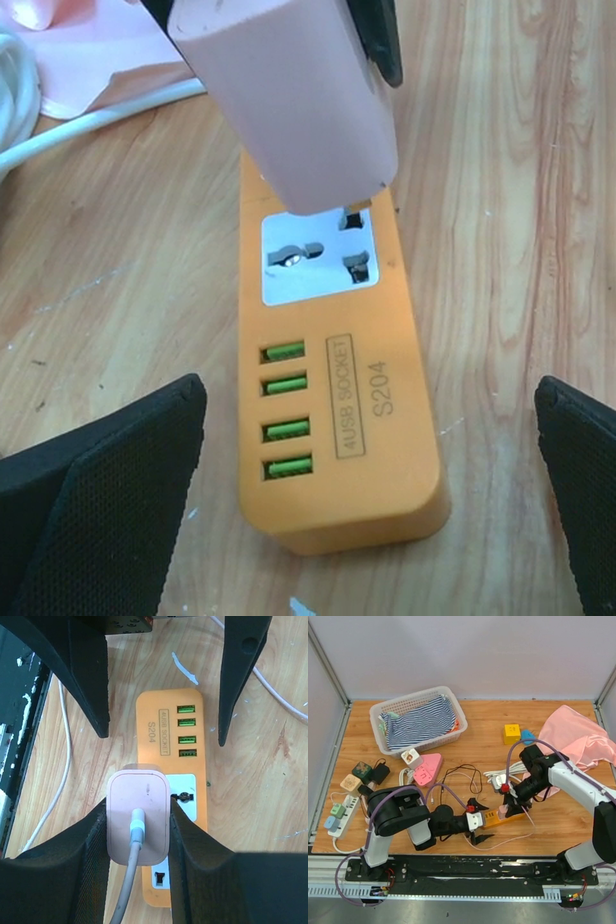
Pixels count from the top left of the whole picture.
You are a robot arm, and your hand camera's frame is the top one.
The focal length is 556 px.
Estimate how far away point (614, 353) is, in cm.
16.2
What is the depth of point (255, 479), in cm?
13.1
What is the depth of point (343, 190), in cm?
11.0
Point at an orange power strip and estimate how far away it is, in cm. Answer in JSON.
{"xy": [338, 385], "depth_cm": 13.9}
